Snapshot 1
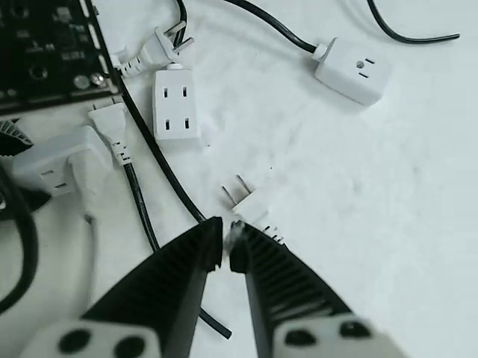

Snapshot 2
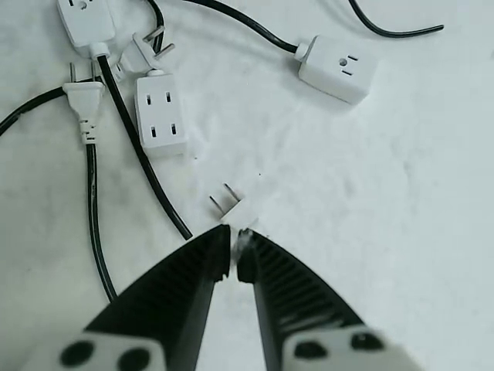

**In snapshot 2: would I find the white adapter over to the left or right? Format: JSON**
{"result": "right"}

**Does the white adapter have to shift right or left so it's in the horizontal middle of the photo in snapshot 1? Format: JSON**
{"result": "right"}

